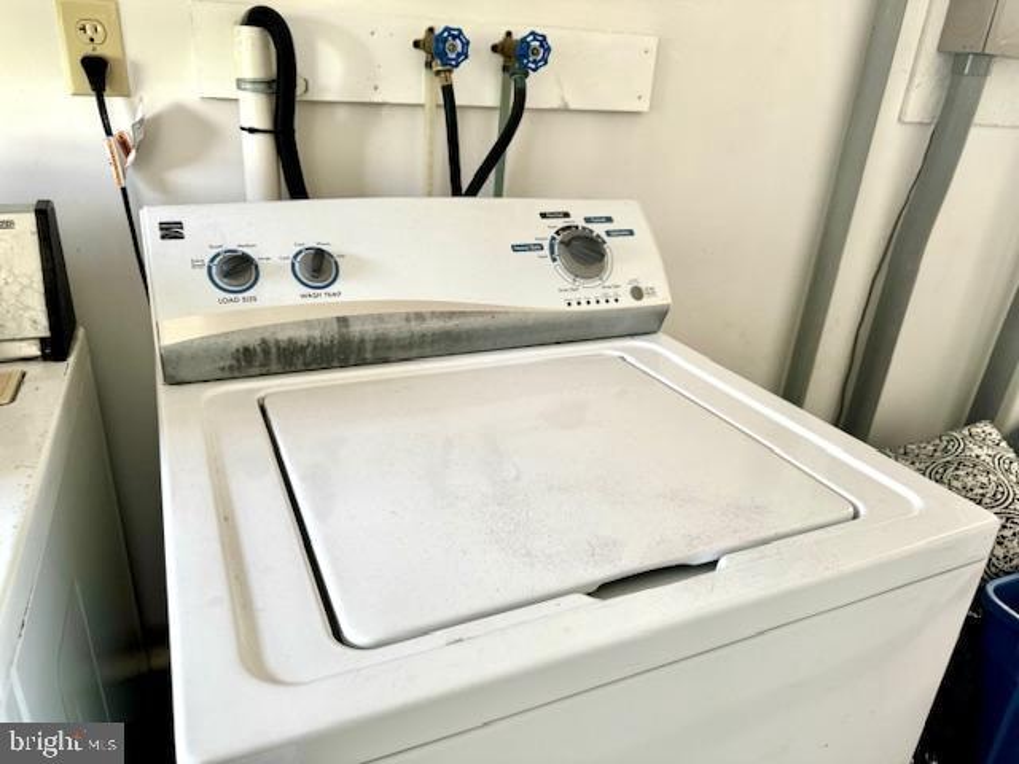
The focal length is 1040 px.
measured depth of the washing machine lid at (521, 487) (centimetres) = 102.3
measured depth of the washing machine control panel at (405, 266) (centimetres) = 127.6
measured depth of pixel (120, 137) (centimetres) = 130.3
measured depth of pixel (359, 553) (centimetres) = 92.3
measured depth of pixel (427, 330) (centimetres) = 127.5
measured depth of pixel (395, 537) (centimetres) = 94.3
